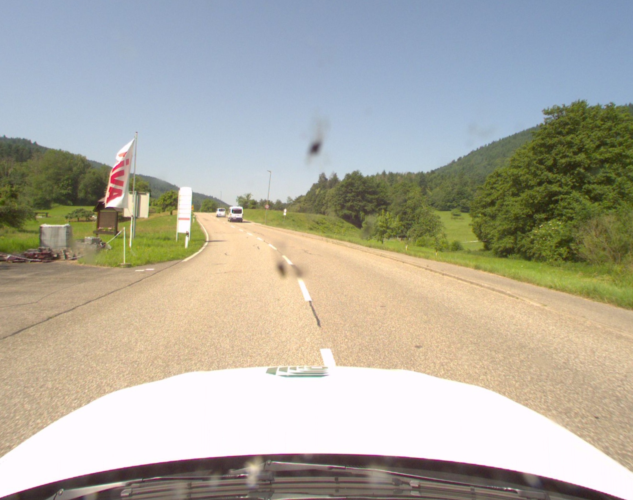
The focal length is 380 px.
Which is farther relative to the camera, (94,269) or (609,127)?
(609,127)

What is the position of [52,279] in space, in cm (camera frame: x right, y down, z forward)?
(-718, 78, 992)

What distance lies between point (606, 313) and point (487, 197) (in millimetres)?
63123

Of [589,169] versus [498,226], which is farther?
[498,226]

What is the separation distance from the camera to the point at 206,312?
21.5 feet

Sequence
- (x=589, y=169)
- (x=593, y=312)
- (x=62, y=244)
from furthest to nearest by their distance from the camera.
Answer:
1. (x=589, y=169)
2. (x=62, y=244)
3. (x=593, y=312)

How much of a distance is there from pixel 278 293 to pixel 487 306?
13.1 ft

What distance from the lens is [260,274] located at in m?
11.0

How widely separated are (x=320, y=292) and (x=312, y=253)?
8.66 meters

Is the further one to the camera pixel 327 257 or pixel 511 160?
pixel 511 160

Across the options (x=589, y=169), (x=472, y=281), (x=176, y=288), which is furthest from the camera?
(x=589, y=169)

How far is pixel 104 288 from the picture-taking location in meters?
8.57

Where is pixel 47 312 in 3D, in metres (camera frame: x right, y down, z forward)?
(-4.61, 1.05, 6.30)

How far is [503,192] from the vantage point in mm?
55184

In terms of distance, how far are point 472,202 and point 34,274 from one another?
66028mm

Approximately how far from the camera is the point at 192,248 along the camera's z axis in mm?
18518

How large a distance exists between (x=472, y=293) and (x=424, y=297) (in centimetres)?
110

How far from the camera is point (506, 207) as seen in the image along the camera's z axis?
6128cm

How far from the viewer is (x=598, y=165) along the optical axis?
148 feet

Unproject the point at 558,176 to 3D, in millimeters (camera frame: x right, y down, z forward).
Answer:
(27774, -8605, 45725)

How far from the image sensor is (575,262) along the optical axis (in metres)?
41.9

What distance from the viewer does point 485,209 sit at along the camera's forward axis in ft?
211

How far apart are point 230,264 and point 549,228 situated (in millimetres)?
43685
